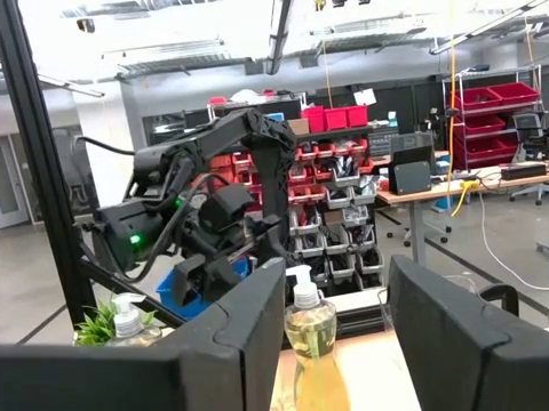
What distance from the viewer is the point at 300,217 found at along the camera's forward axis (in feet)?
7.747

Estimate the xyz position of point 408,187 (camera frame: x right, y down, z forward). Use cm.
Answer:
(85.2, -11.2, 227.6)

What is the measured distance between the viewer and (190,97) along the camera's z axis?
542.8cm

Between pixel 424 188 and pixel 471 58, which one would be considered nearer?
pixel 424 188

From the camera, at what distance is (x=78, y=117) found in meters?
5.388

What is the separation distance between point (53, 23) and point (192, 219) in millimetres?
4433

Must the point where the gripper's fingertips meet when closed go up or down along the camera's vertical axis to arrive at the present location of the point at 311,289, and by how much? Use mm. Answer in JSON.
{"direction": "down", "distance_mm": 75}

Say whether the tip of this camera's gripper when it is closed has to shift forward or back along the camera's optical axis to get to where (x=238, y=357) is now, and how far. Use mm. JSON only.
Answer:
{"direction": "back", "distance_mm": 51}

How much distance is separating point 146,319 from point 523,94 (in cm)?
549.9

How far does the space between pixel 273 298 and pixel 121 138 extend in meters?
5.845

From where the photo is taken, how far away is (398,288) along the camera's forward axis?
0.301 feet

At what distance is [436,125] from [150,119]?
13.012 ft

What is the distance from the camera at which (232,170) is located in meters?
2.547

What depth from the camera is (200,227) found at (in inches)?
17.97

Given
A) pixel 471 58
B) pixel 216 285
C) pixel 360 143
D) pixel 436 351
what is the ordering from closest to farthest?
pixel 436 351 < pixel 216 285 < pixel 360 143 < pixel 471 58

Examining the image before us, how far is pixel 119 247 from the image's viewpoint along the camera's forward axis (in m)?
0.413

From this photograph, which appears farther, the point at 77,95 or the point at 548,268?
the point at 77,95

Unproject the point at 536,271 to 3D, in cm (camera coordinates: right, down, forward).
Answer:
(196.4, 49.2, 260.4)

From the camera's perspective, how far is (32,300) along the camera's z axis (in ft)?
11.368

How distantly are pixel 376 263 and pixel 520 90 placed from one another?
3.872m

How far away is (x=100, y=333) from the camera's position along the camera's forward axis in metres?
0.603

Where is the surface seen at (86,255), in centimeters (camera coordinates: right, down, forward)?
(-32.1, 8.5, 64.8)

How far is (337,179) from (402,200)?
0.417 metres

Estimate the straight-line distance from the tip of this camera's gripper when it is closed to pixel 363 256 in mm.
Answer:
2372

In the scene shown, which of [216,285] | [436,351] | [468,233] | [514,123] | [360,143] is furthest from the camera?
[514,123]

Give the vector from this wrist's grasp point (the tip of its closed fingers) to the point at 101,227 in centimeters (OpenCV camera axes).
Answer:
(-21.0, 0.6, 31.3)
